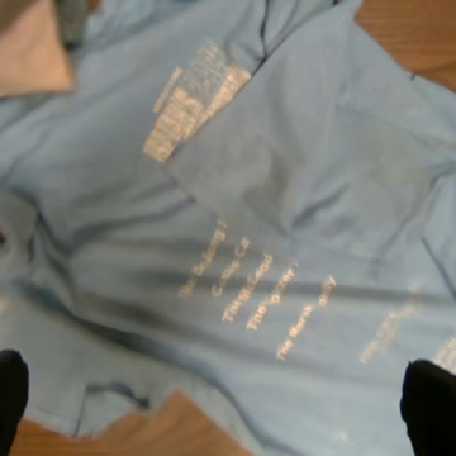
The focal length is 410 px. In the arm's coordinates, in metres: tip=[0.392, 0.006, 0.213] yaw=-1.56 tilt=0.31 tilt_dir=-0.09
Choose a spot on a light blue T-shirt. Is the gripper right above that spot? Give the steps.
Light blue T-shirt: at (288, 226)
Spot straight below the gripper: (208, 232)
Offset right in the picture ≈ 0.059 m
Offset up in the picture ≈ 0.004 m
Picture right, in the arm's axes = (cos(yaw), sin(yaw)) = (cos(-1.56), sin(-1.56)) = (0.011, -1.000)
Picture up, in the arm's axes = (-sin(yaw), cos(yaw)) = (1.000, 0.011)
Move = offset right * picture right + offset up * picture up = 0.059 * (0.011, -1.000) + 0.004 * (1.000, 0.011) = (0.005, -0.059) m
Goal = tip + move = (0.392, 0.006) + (0.005, -0.059) = (0.397, -0.053) m
Length of the move = sqrt(0.005^2 + (-0.059)^2) = 0.059 m
Lined up (within 0.02 m)? 0.059 >= 0.02, so no
